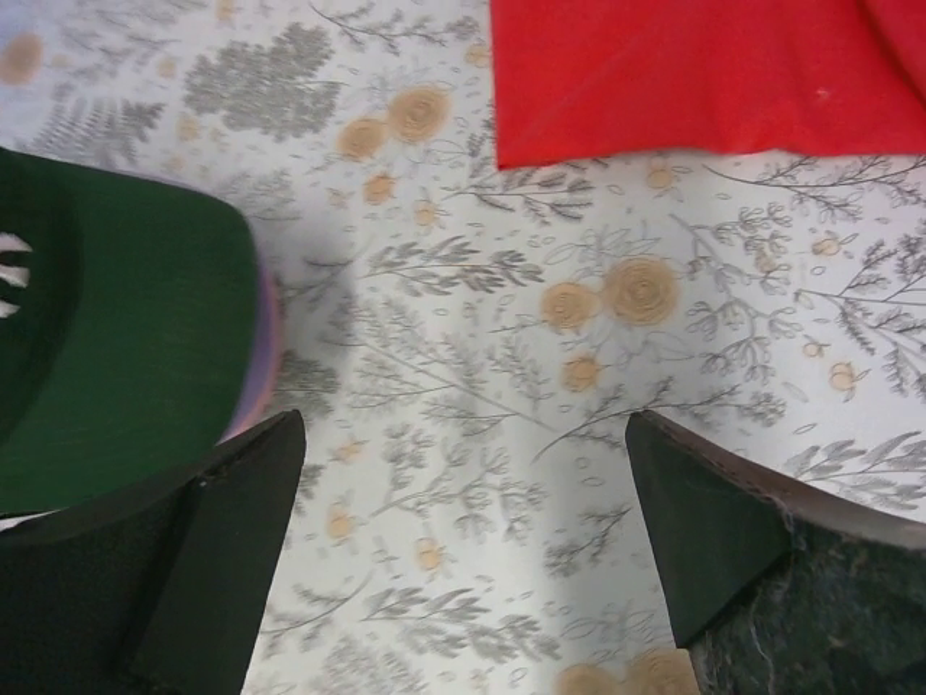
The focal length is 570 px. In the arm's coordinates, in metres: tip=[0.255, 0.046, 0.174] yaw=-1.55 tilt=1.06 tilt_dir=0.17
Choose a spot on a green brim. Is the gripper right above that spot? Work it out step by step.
Green brim: at (136, 398)
Where the gripper would land: (548, 438)
Gap right in the picture ≈ -0.151 m
Gap up in the picture ≈ 0.013 m
Picture right, in the arm's axes = (cos(yaw), sin(yaw)) = (cos(-1.55), sin(-1.55)) = (0.021, -1.000)
Picture up, in the arm's axes = (-sin(yaw), cos(yaw)) = (1.000, 0.021)
Move = gap right × picture right + gap up × picture up = -0.151 × (0.021, -1.000) + 0.013 × (1.000, 0.021) = (0.010, 0.151) m
New position = tip + move = (0.255, 0.046) + (0.010, 0.151) = (0.265, 0.197) m
Length of the move = √(0.010² + 0.151²) = 0.151 m
Lined up (within 0.02 m)? 0.151 ≥ 0.02, so no
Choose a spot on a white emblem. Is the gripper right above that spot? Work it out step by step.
White emblem: at (15, 275)
Where the gripper would land: (548, 438)
Gap right in the picture ≈ -0.174 m
Gap up in the picture ≈ 0.056 m
Picture right, in the arm's axes = (cos(yaw), sin(yaw)) = (cos(-1.55), sin(-1.55)) = (0.021, -1.000)
Picture up, in the arm's axes = (-sin(yaw), cos(yaw)) = (1.000, 0.021)
Move = gap right × picture right + gap up × picture up = -0.174 × (0.021, -1.000) + 0.056 × (1.000, 0.021) = (0.052, 0.175) m
New position = tip + move = (0.255, 0.046) + (0.052, 0.175) = (0.307, 0.221) m
Length of the move = √(0.052² + 0.175²) = 0.183 m
Lined up (within 0.02 m)? 0.183 ≥ 0.02, so no
